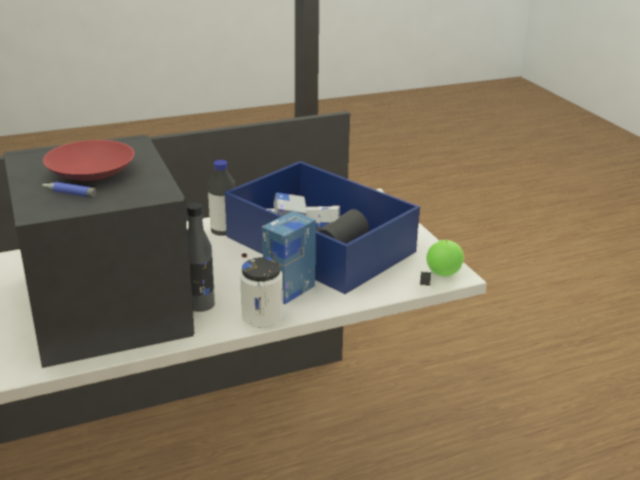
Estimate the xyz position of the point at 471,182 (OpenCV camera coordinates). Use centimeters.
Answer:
(75.6, -28.7, 411.2)

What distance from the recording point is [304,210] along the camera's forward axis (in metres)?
1.921

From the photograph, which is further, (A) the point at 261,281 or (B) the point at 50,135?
(B) the point at 50,135

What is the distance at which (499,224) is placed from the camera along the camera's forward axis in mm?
3713

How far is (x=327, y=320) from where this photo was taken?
5.582 feet

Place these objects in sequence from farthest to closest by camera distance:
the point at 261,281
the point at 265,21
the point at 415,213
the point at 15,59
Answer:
the point at 265,21 > the point at 15,59 > the point at 415,213 > the point at 261,281

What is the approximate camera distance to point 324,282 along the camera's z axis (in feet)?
5.936

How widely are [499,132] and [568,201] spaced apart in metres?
0.917

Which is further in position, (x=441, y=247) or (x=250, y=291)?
(x=441, y=247)

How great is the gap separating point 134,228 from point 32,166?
0.973 feet

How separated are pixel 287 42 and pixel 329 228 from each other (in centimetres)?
331.5

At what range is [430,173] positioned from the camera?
420.2 cm

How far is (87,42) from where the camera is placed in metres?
4.520

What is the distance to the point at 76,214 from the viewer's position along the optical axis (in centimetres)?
143.7

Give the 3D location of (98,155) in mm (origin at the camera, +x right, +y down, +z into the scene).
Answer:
(-442, -169, 1644)

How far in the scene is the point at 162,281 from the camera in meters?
1.551

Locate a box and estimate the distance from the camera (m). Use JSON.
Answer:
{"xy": [292, 252], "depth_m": 1.699}

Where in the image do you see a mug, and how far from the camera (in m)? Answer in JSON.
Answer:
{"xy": [347, 227], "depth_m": 1.856}

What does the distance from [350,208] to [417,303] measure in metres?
0.364
